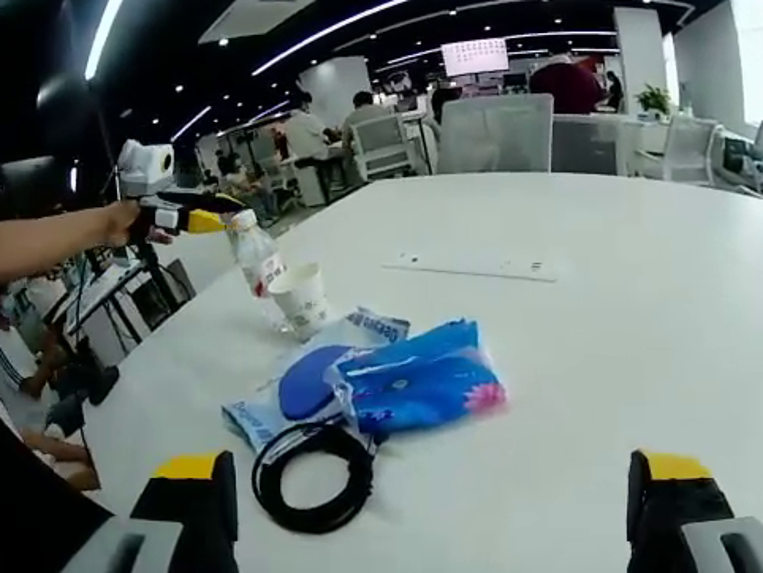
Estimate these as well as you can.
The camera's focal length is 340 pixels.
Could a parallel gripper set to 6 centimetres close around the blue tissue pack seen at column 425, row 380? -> no
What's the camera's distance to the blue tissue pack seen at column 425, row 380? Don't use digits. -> thirty centimetres
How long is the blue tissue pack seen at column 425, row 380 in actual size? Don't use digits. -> fourteen centimetres
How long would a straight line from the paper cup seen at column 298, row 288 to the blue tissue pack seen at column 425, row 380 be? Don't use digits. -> twenty centimetres
